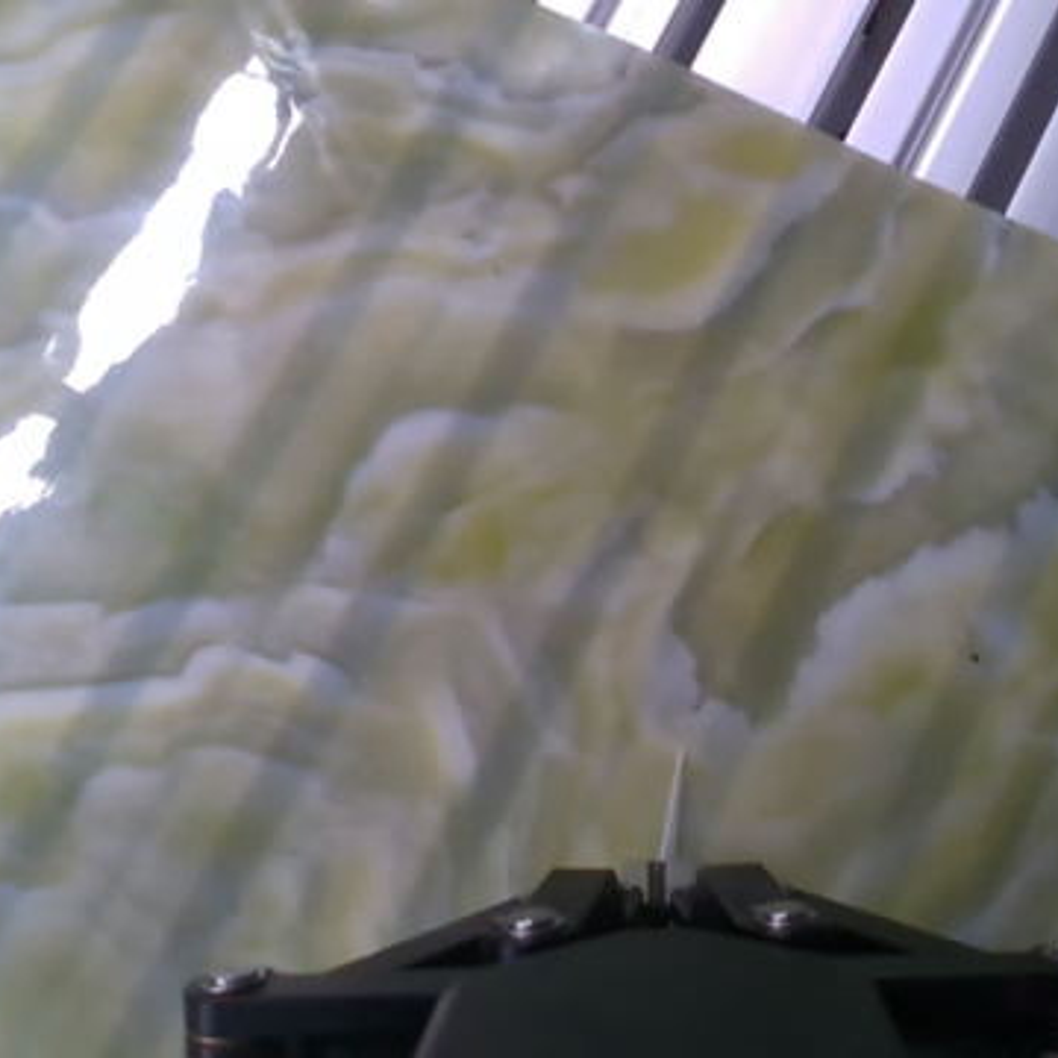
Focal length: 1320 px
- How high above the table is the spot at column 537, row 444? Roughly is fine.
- 0 centimeters
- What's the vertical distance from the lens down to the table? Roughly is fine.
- 28 centimeters
